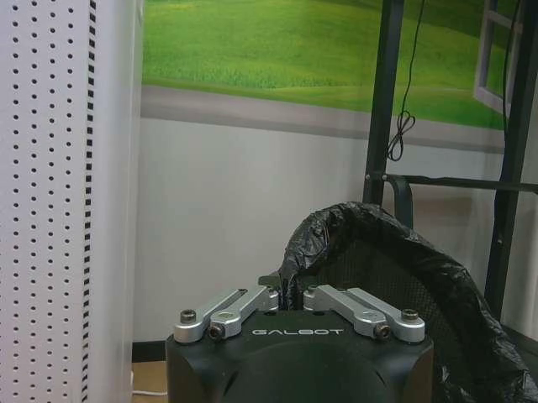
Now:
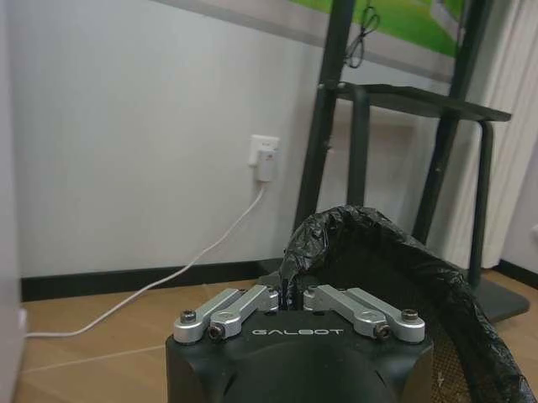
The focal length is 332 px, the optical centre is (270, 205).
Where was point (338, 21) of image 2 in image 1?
[378, 123]
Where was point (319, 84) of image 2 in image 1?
[367, 174]
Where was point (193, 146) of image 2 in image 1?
[261, 232]
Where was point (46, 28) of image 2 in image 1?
[156, 156]
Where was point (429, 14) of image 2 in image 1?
[472, 97]
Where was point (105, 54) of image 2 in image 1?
[194, 168]
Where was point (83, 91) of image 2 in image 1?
[178, 197]
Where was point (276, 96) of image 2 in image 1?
[331, 185]
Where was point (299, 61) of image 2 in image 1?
[349, 154]
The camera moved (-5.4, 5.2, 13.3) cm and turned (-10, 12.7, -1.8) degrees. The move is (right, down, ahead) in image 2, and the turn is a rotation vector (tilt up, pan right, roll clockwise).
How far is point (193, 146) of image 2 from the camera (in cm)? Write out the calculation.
In image 1: (261, 232)
Lens distortion: small
With the camera's turn undone = (261, 232) rotated by (10, -12.7, 1.8) degrees = (185, 172)
Parallax in y = 172 − 146 = 26 px
Pixels from centre = 172 − 205 = -33 px
Depth = (focal length × move down − pixels from centre × move ahead) ÷ parallax = (332 × 5.2 − (-33) × 13.3) ÷ 26 = (1726.4 − (-438.9)) ÷ 26 = 2165.3 ÷ 26 = 83.3 cm
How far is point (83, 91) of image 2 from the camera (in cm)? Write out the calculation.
In image 1: (178, 197)
Lens distortion: small
With the camera's turn undone = (178, 197) rotated by (10, -12.7, 1.8) degrees = (90, 130)
Parallax in y = 130 − 91 = 39 px
Pixels from centre = 130 − 205 = -75 px
Depth = (focal length × move down − pixels from centre × move ahead) ÷ parallax = (332 × 5.2 − (-75) × 13.3) ÷ 39 = (1726.4 − (-997.5)) ÷ 39 = 2723.9 ÷ 39 = 69.8 cm
